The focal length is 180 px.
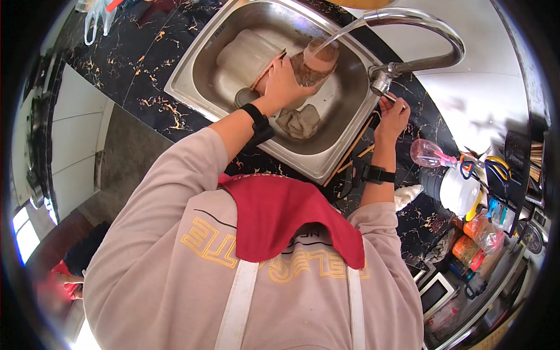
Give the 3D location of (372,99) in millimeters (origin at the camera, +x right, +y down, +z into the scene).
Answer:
(238, -199, 414)

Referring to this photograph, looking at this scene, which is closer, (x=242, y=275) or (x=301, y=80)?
(x=242, y=275)

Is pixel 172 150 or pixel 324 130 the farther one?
pixel 324 130

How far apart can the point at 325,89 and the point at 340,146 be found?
26.2 centimetres

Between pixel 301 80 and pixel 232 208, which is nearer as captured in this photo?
pixel 232 208

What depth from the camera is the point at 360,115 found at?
43.1 centimetres

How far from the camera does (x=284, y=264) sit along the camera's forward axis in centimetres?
18.5

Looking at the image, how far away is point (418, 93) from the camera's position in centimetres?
42.2

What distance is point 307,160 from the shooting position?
459 millimetres

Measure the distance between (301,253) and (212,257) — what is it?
0.314 ft

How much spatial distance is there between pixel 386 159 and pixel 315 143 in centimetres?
31.4

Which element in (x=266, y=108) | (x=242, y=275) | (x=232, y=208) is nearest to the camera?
(x=242, y=275)

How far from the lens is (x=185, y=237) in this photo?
0.445 ft

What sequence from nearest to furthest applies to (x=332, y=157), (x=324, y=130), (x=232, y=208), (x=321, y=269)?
(x=321, y=269)
(x=232, y=208)
(x=332, y=157)
(x=324, y=130)

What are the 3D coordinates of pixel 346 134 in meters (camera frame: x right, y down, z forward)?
(0.164, -0.100, 0.442)

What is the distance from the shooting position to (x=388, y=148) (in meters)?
0.325

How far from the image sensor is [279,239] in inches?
7.59

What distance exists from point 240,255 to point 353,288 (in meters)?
0.127

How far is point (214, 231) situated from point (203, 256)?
0.100 ft

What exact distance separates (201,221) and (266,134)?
0.257 m

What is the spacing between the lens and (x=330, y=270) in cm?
17.6

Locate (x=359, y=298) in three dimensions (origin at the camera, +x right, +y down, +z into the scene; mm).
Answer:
(82, 137, 148)

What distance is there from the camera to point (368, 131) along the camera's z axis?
0.449 metres
